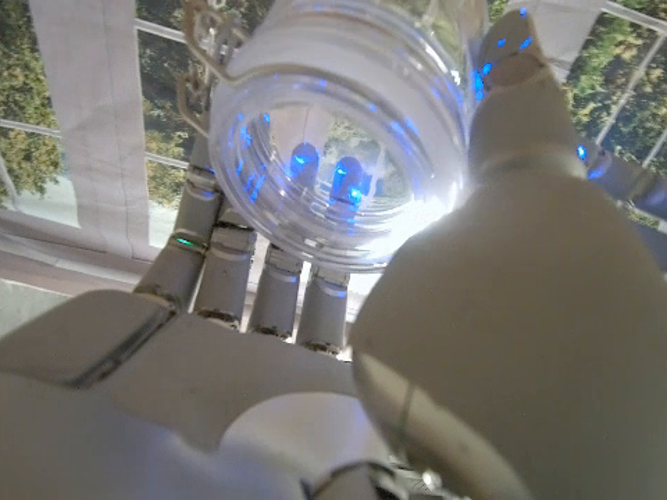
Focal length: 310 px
The actual distance between the surface at (13, 215) and the surface at (11, 174) is close to 4.0 in.
The surface at (11, 174) sits 23.4 in from the camera.
The surface at (4, 221) and the surface at (659, 164) are 53.6 in apart.
The Euclidean distance from the surface at (146, 146) to the surface at (31, 246) measures 15.2 in.
The depth of the surface at (135, 71) is 20.3 in.
From where the picture was taken, the surface at (13, 215) is about 25.3 in away.
